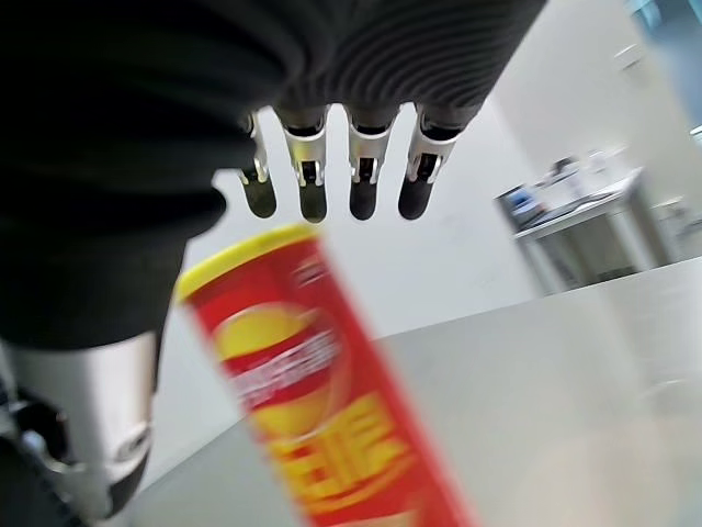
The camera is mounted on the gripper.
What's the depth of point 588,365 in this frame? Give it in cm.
36.3 cm
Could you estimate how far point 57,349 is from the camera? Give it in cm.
5.5 cm
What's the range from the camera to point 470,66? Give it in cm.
7.4 cm
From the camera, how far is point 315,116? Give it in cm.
11.7 cm
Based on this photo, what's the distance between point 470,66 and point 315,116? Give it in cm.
5.6 cm
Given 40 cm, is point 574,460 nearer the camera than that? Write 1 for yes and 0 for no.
1
